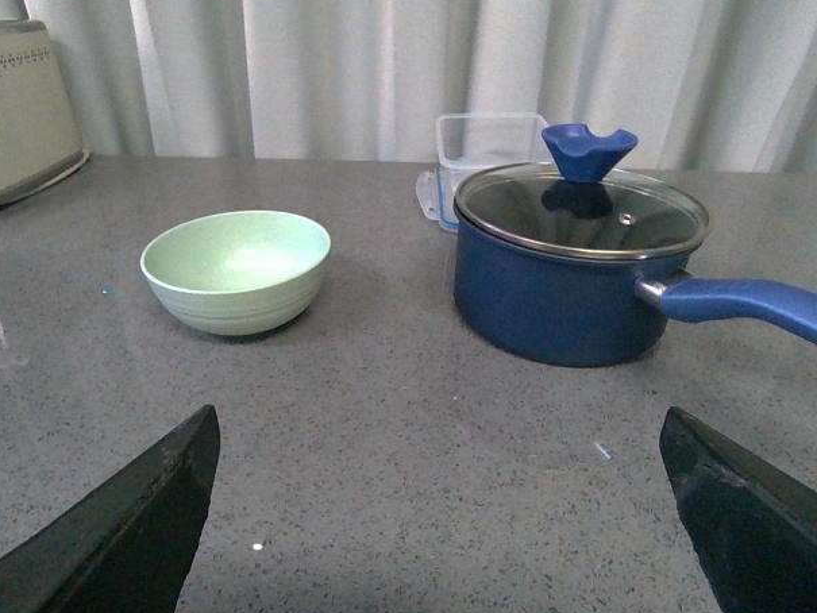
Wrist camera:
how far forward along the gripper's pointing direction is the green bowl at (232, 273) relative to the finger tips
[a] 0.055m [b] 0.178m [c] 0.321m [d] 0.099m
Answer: [c] 0.321m
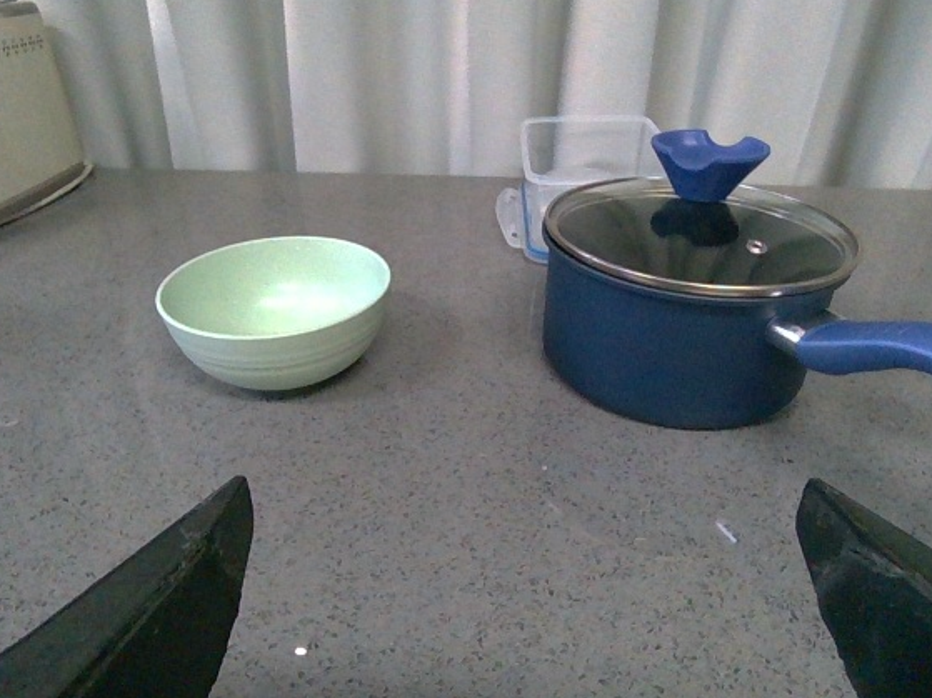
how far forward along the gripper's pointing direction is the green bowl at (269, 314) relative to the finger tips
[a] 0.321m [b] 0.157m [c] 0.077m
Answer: [a] 0.321m
